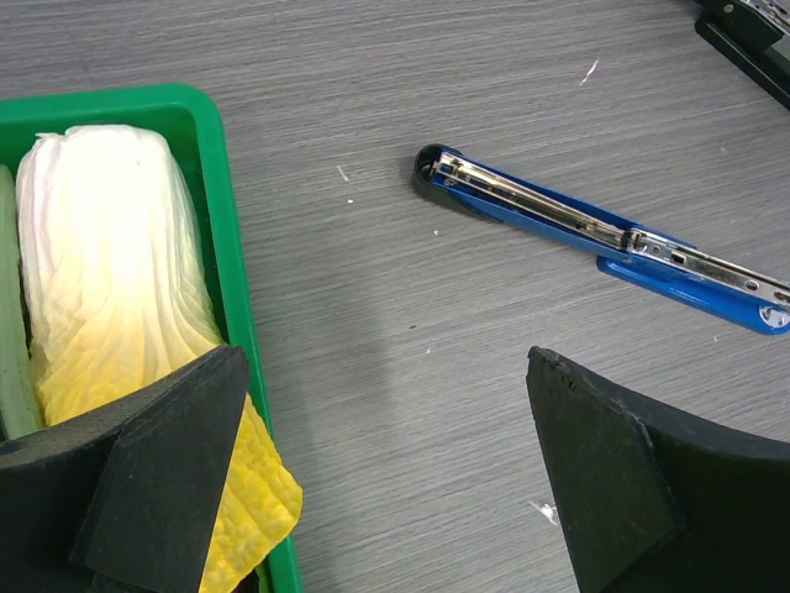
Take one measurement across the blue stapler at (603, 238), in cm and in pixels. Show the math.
Actual size ≈ 2.8 cm
Edges: (597, 256), (614, 213)
Size in the image = sqrt((614 - 597)^2 + (256 - 213)^2) = 46 px
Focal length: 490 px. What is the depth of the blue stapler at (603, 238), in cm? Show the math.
Distance = focal length * actual size / size in the image = 490 * 2.8 / 46 = 29.8 cm
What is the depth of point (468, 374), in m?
0.298
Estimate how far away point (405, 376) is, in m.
0.291
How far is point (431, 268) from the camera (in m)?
0.298
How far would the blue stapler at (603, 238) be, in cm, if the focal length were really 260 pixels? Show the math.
Distance = focal length * actual size / size in the image = 260 * 2.8 / 46 = 15.8 cm
